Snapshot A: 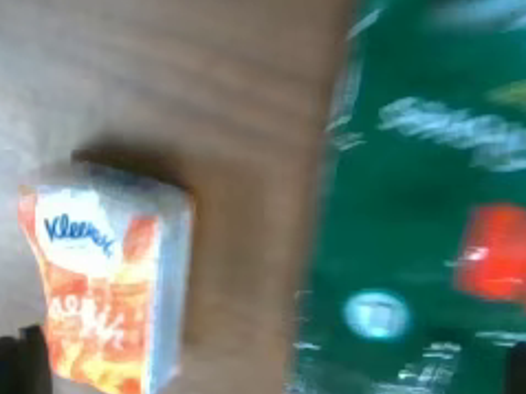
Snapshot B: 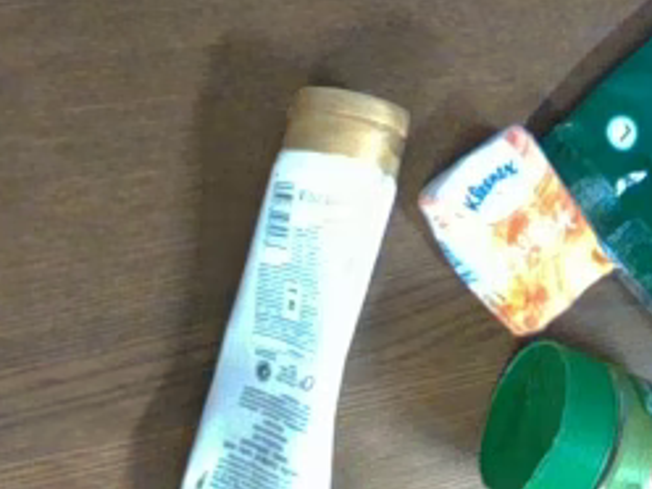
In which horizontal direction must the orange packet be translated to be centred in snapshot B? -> left
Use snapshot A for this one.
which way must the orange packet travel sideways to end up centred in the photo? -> right
